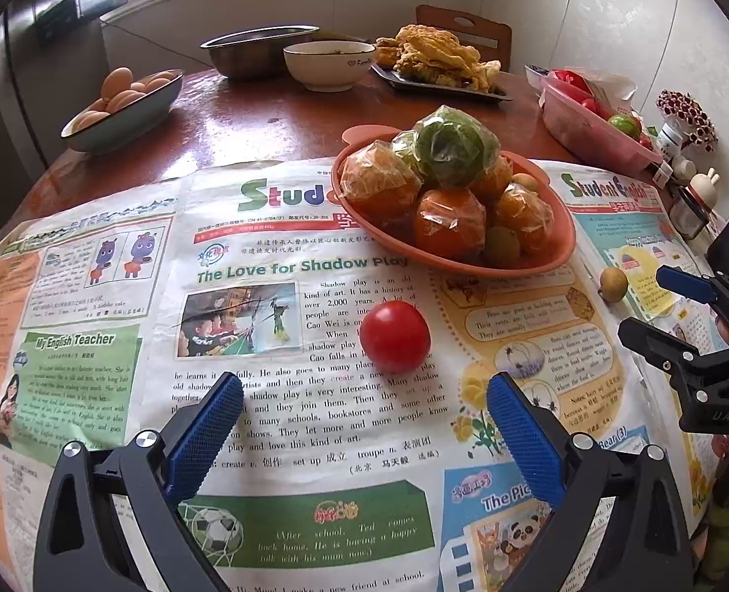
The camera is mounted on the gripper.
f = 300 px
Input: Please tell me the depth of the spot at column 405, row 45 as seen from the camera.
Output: 35.5 centimeters
